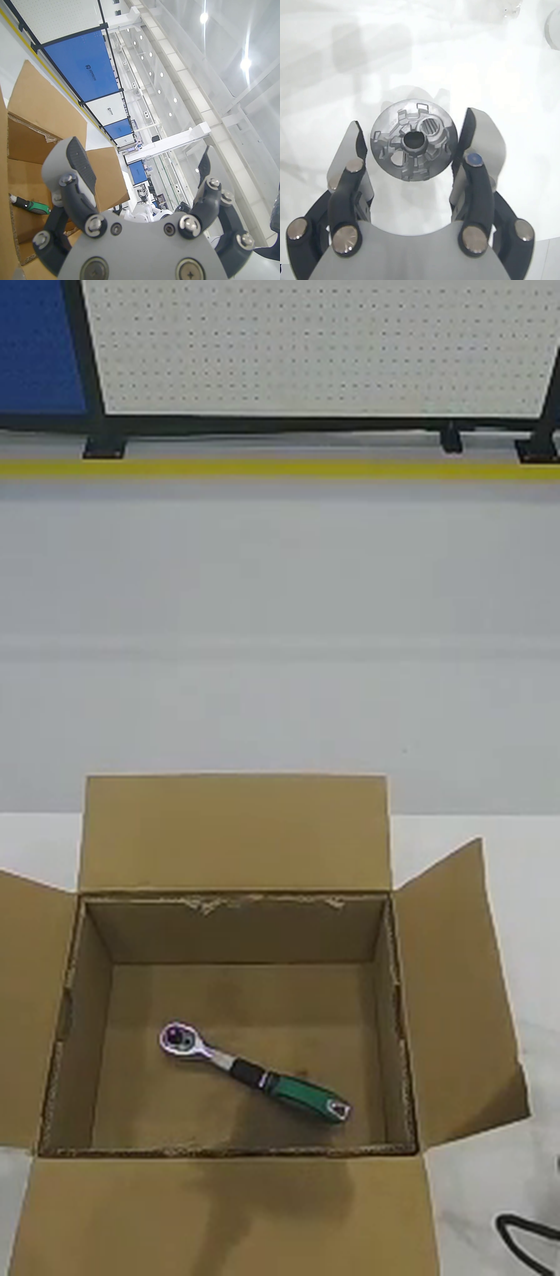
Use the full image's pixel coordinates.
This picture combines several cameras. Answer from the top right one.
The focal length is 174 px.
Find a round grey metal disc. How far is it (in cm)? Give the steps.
Location: (412, 146)
Endpoints: (370, 140), (457, 140)
Size in pixels = 457 - 370 = 87 px
Physical size ≈ 5.4 cm
Depth = focal length × physical size / size in pixels = 174 × 5.4 / 87 = 10.8 cm
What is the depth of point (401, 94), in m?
0.163
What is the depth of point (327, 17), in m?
0.146
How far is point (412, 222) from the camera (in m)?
0.201
